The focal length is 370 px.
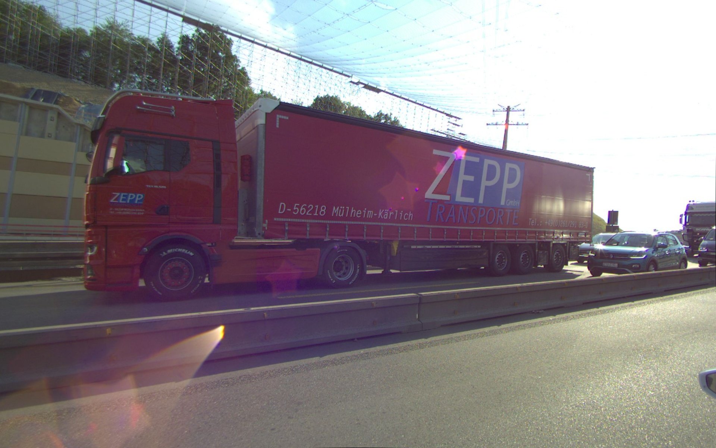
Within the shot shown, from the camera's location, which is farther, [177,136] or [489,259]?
[489,259]

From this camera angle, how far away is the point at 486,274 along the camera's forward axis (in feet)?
38.7

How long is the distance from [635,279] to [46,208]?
5146cm

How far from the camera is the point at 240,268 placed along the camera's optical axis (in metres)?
7.50

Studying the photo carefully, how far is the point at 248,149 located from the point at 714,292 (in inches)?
464

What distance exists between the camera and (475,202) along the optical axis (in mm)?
11247

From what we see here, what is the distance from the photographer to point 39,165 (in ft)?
132

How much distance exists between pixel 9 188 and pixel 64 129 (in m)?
8.38

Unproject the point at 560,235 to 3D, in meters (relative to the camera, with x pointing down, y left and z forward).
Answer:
(0.32, -7.52, 13.85)

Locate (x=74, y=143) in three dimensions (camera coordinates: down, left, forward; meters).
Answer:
(-9.11, 32.79, 42.05)

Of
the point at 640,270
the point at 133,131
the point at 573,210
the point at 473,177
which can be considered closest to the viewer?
the point at 133,131

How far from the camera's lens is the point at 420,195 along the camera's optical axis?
10.1m

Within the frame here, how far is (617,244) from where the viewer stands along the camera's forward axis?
39.5 ft

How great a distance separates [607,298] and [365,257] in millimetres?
5484

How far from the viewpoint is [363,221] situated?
29.9 feet

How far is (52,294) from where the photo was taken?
23.4 ft

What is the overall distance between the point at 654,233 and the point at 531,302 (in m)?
8.80

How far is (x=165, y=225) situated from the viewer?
682cm

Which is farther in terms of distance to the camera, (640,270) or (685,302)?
(640,270)

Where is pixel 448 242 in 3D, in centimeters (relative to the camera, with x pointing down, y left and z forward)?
(48, -276, 1147)

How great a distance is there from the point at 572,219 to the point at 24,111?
2097 inches

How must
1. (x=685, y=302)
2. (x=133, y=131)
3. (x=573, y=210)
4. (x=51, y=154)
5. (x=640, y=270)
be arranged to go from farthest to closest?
(x=51, y=154)
(x=573, y=210)
(x=640, y=270)
(x=685, y=302)
(x=133, y=131)
